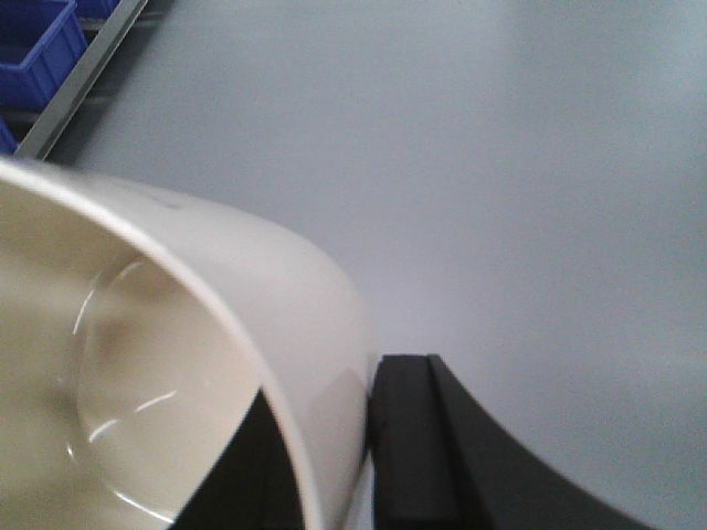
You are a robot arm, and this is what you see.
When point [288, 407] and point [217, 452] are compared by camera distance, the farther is point [217, 452].
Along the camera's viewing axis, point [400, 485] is 80 mm out.
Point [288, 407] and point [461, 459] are 26 mm apart.
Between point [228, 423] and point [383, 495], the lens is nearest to point [383, 495].
